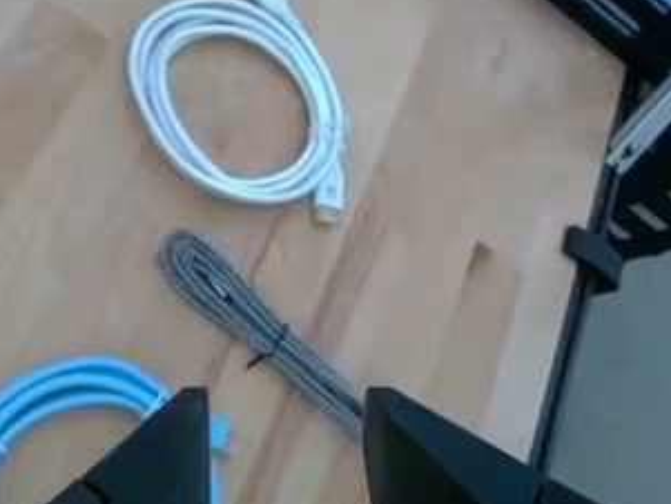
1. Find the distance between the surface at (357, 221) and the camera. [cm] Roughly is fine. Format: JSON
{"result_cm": 49}
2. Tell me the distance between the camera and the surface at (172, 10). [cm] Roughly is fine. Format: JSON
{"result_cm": 45}
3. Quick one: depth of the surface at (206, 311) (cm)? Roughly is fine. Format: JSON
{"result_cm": 40}
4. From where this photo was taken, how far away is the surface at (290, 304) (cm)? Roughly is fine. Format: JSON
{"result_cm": 44}
